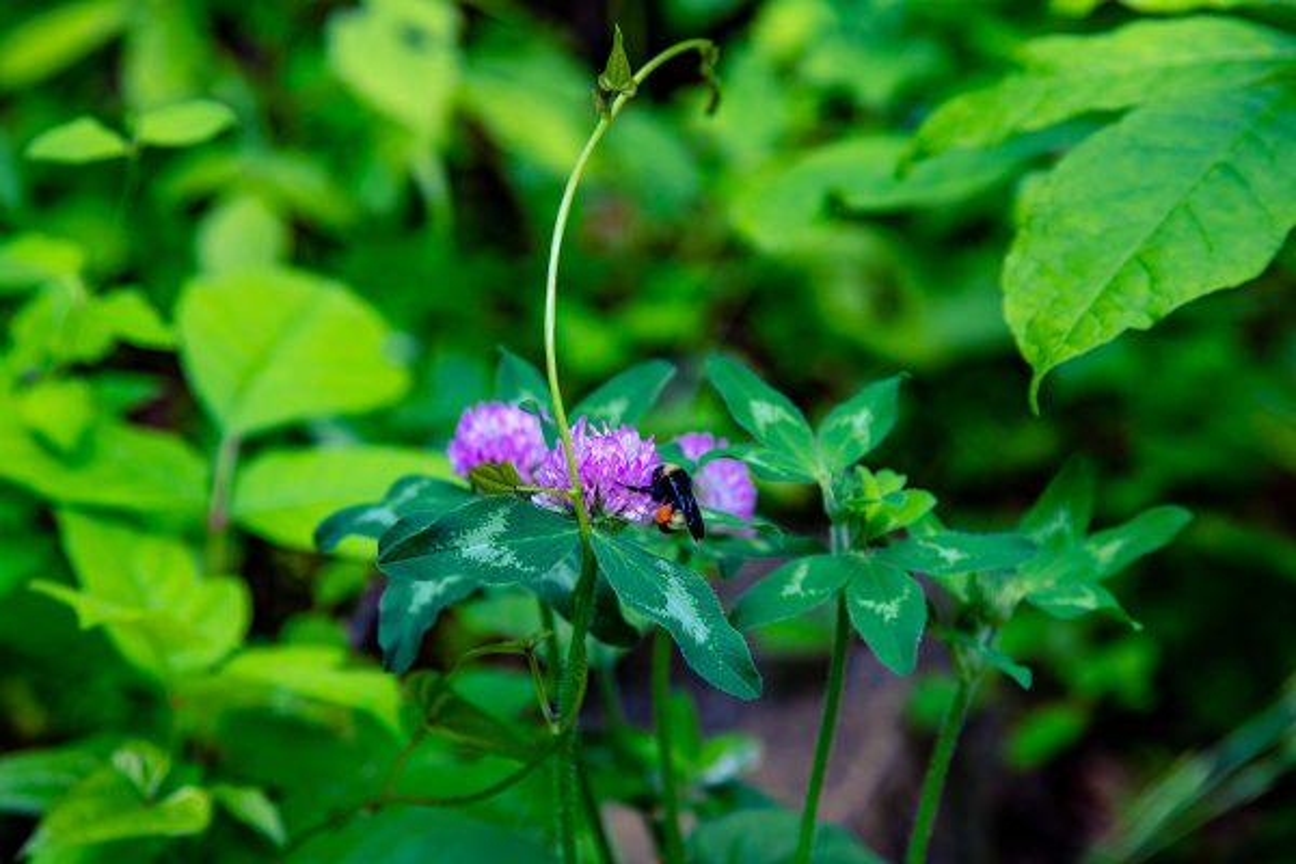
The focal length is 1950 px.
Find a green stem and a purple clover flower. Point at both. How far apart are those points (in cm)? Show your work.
Green stem: pixel (221, 502), depth ≈ 59.2 cm
Purple clover flower: pixel (603, 471), depth ≈ 38.7 cm
Offset in the image plane ≈ 12.1 cm
Depth offset = 59.2 − 38.7 = 20.5 cm
Straight-line distance = √(offset in the image plane² + depth offset²) = √(12.1² + 20.5²) = 23.8 cm
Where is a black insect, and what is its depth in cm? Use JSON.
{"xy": [675, 500], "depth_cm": 38.9}
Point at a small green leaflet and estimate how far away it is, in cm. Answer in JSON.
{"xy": [681, 612], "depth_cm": 37.6}
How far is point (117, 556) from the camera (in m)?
0.547
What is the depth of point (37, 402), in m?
0.560
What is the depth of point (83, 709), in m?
0.622
